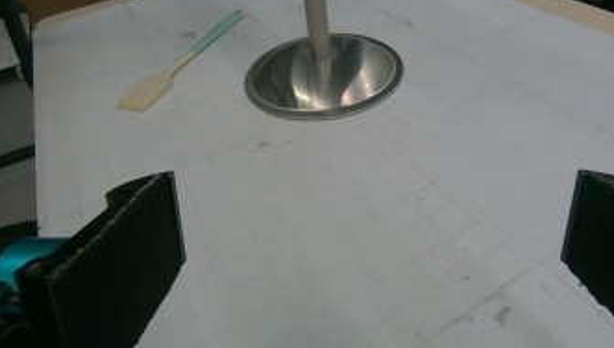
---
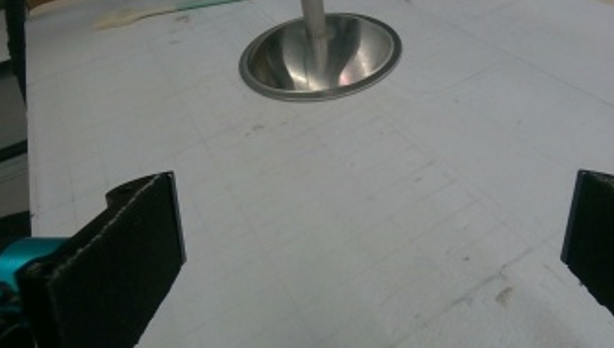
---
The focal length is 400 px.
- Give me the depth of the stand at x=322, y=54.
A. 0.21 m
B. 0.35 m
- B.
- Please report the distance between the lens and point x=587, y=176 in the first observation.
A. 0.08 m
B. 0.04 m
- A.
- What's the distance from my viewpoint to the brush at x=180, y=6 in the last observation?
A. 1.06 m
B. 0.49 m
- B.
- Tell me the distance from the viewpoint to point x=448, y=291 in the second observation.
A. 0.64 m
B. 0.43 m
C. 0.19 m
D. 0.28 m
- C.
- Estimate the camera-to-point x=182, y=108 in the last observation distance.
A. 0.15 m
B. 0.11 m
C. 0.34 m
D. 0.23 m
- C.
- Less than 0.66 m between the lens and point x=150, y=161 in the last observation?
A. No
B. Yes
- B.
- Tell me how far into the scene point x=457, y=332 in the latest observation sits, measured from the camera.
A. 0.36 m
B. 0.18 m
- B.
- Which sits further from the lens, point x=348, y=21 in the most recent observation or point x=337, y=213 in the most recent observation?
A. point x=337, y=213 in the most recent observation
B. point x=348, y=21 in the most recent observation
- B.
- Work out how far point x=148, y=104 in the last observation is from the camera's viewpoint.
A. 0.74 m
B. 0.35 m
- B.
